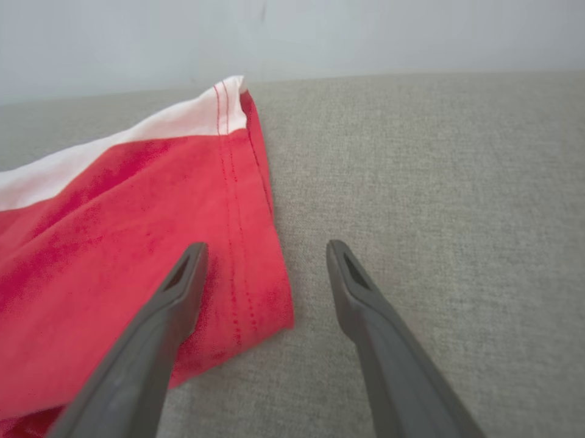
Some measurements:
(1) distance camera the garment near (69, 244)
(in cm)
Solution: Around 13.1 cm.
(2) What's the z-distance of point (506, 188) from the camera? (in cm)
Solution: The depth is 13.0 cm.
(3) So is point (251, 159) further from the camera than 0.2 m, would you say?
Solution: no
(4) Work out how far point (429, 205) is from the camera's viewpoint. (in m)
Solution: The camera is 0.130 m from point (429, 205).
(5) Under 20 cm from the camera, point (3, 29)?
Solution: no
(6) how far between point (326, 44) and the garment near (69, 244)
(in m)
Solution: I get 0.334 m.
